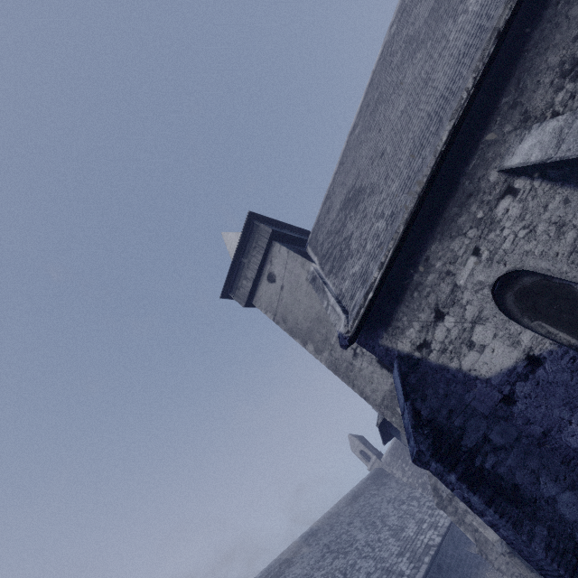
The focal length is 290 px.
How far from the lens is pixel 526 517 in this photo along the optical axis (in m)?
3.90

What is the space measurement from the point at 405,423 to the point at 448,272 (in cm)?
293

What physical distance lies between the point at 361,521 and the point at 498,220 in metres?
23.8

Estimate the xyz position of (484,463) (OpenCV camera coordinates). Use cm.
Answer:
(299, 267, 441)

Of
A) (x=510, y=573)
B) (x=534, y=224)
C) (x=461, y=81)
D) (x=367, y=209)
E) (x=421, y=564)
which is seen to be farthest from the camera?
(x=421, y=564)

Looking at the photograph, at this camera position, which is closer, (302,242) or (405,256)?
(405,256)

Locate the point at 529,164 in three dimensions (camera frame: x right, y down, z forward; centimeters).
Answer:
(357, -184, 429)

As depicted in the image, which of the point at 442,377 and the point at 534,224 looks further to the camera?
the point at 442,377

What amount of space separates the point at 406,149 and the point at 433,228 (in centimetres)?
237

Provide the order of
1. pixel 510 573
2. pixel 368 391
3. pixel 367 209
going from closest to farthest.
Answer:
pixel 367 209
pixel 368 391
pixel 510 573

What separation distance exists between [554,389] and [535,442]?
0.88 m

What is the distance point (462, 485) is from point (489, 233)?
407 cm

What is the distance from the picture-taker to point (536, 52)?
4734 millimetres

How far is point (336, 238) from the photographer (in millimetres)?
9688

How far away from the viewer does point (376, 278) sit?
5.77 meters

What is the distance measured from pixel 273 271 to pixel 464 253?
8144mm

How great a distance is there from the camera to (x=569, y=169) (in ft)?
12.9

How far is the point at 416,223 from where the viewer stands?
19.5 ft

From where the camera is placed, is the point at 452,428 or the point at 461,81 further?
the point at 461,81

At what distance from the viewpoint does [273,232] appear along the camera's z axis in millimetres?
12500

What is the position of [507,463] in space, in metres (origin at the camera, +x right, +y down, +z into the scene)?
(3.30, 2.64, 4.37)

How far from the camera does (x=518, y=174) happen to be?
15.7 ft

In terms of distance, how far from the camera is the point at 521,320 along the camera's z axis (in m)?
4.97
